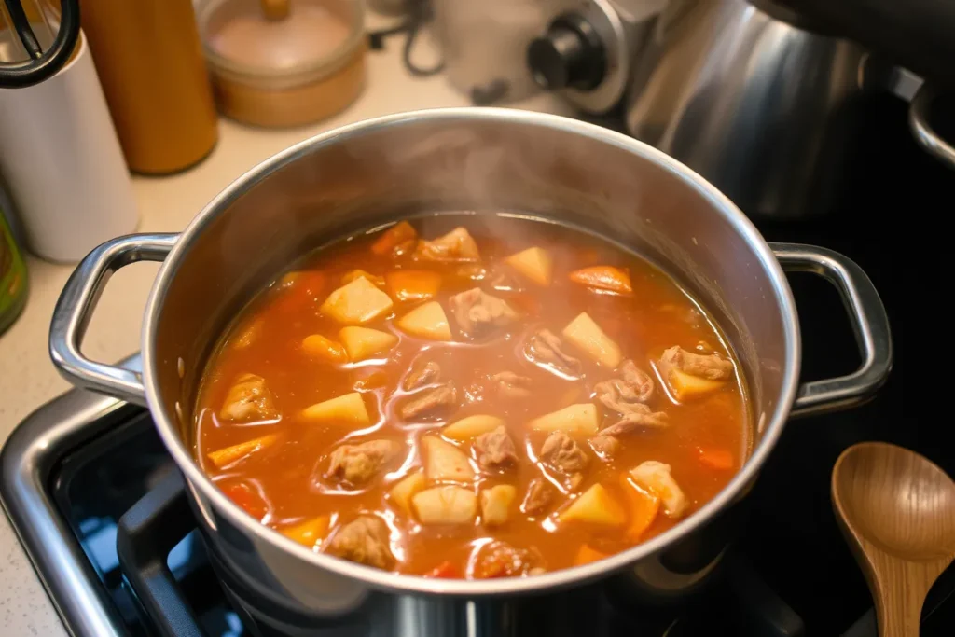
Going by actual dimensions, which is the bigger object here, the carrot piece @ [241, 450] or the stew in pot? -> The stew in pot.
What is the true length of the potato chunk @ [356, 303], not its size in pixels (cm)? No need to be exact. -> Roughly 3cm.
Distance of the meat chunk @ [698, 364] from the lens (cm)? No need to be exact. -> Roughly 56cm.
What distance is there between the carrot piece @ [241, 450] and the stew in pot @ [473, 402] (cm)? No need to be exact. -> Roughly 10cm.
